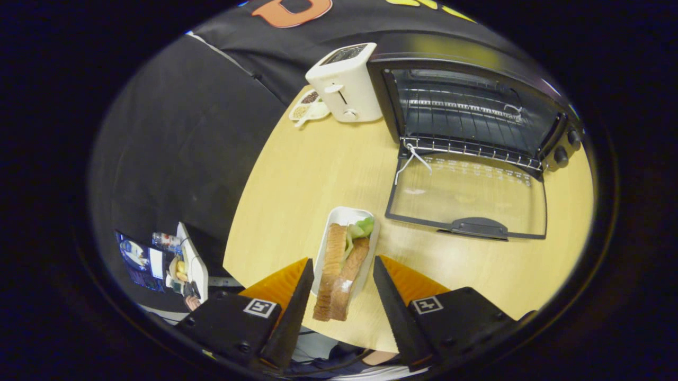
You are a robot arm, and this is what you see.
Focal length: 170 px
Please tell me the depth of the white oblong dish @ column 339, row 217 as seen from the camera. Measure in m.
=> 0.271 meters
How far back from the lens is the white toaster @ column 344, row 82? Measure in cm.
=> 22.4 centimeters
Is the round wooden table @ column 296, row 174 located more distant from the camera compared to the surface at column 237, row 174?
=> Nope
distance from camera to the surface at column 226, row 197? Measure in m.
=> 0.612 meters
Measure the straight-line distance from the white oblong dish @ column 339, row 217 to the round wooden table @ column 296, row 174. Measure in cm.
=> 16.8 centimeters
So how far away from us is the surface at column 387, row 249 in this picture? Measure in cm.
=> 24.2 centimeters
